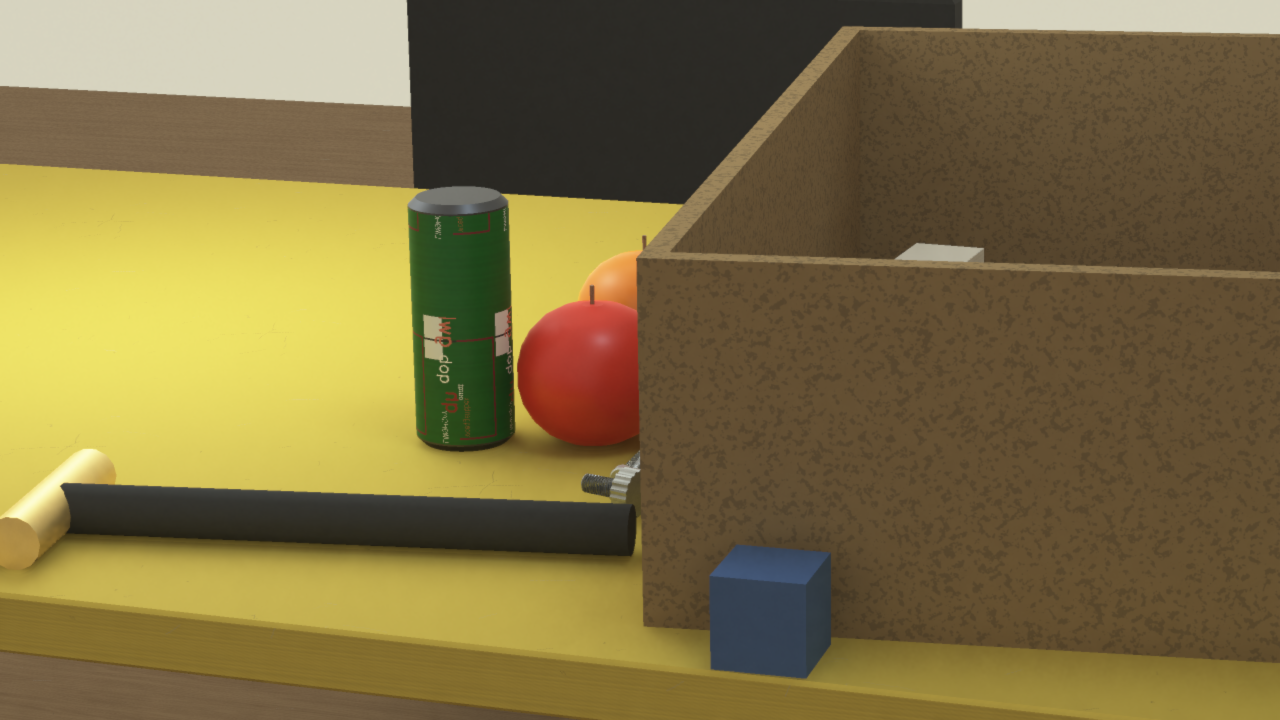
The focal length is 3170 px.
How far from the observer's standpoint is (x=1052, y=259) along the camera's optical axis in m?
1.936

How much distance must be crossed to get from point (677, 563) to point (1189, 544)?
225mm

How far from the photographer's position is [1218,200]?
6.250 feet

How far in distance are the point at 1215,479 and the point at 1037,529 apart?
79mm

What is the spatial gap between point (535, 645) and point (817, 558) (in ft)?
0.432

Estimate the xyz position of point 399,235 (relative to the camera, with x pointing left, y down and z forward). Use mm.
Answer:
(164, -85, 2163)

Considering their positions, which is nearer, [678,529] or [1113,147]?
[678,529]

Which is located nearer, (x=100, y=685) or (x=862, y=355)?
(x=862, y=355)

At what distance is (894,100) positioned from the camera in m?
1.930

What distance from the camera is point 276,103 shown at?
663.7 cm

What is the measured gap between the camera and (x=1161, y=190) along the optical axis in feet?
6.269

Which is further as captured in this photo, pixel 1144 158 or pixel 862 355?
pixel 1144 158

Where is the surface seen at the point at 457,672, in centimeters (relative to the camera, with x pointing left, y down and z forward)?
(8.1, 13.9, 140.5)

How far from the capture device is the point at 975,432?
1.362 metres

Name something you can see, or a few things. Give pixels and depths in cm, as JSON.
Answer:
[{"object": "can", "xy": [462, 318], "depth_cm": 165.5}, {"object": "block", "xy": [770, 611], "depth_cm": 135.0}]

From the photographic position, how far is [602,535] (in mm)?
1497

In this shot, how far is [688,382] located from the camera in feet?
4.538

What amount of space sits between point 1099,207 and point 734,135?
1249 mm
